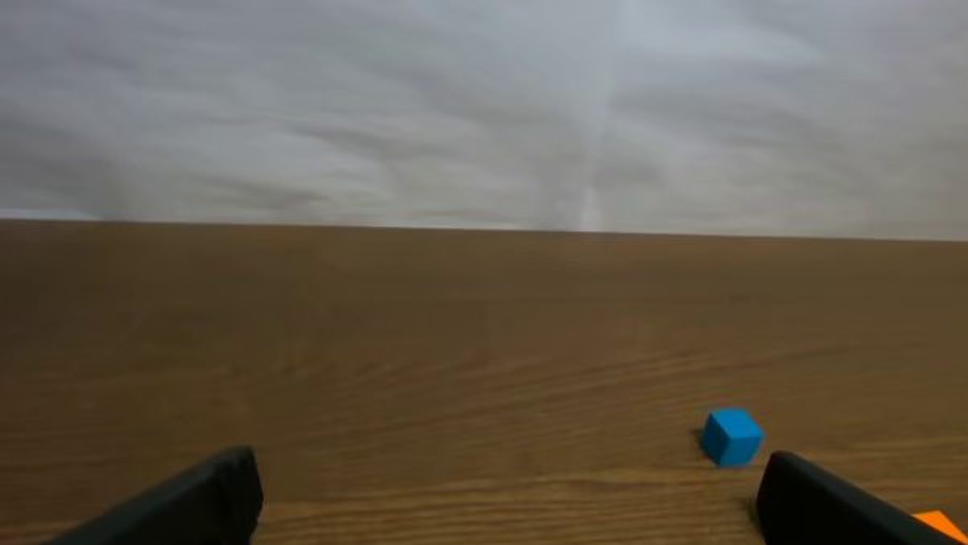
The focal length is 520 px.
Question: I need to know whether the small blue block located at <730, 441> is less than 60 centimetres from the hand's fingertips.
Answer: yes

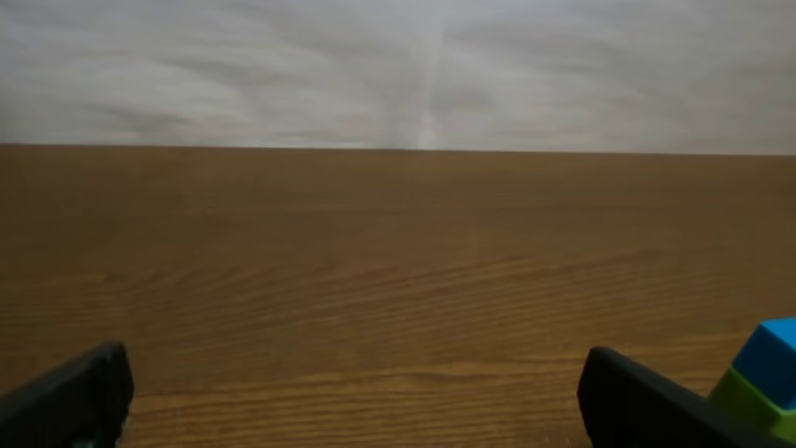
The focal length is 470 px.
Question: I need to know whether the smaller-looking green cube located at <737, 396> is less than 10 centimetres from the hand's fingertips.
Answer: no

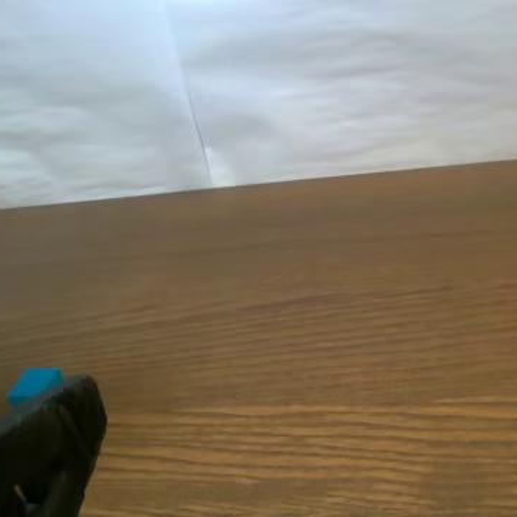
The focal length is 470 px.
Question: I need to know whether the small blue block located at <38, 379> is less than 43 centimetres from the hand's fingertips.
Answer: yes

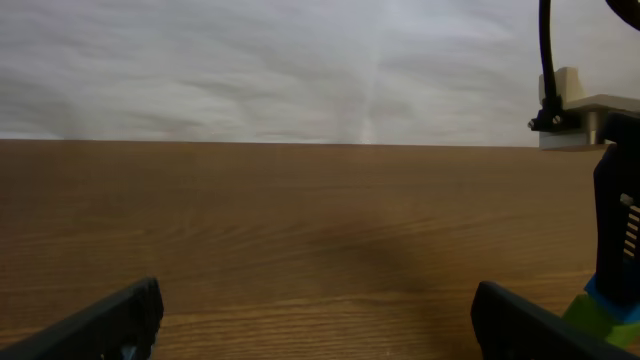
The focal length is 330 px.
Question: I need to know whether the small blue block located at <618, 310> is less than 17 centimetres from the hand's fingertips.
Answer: no

